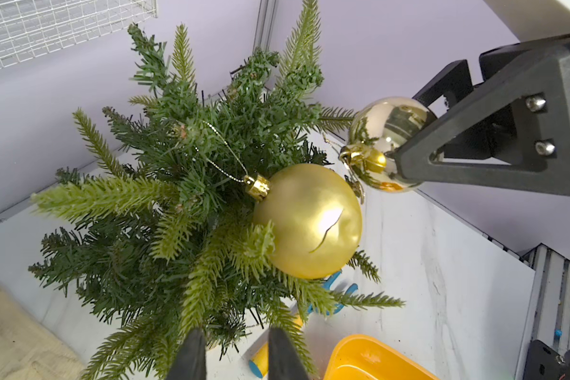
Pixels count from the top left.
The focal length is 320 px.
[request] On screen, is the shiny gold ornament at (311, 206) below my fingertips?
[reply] no
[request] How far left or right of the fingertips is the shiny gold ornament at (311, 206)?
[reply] right 3.3 cm
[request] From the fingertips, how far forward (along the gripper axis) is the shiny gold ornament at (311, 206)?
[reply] 6.8 cm
